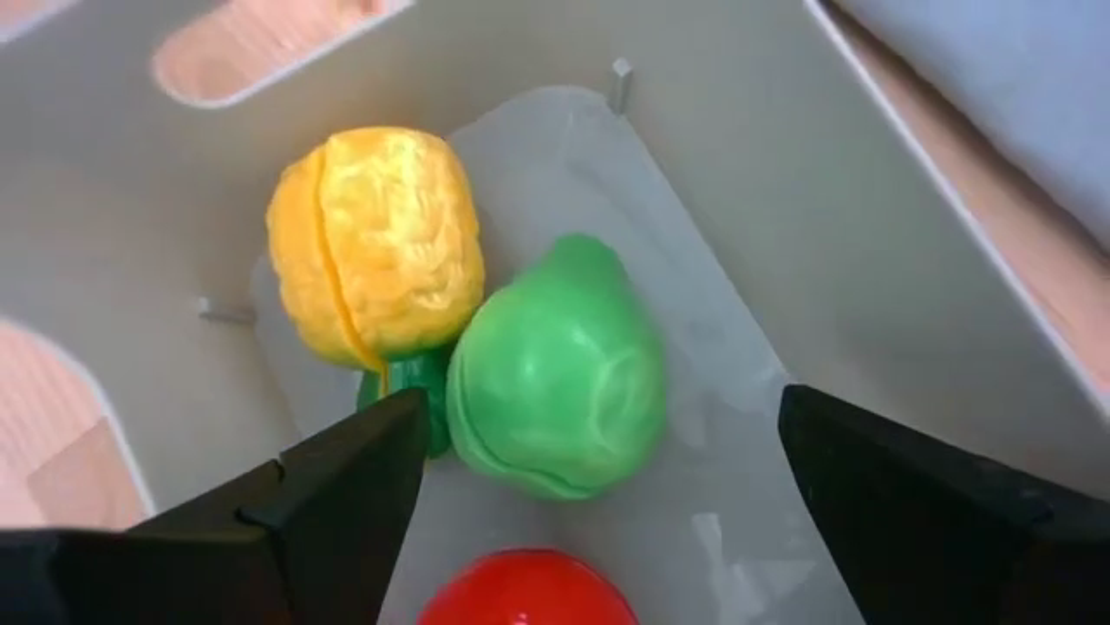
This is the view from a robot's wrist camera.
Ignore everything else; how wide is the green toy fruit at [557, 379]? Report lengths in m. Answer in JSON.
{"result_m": 0.047}

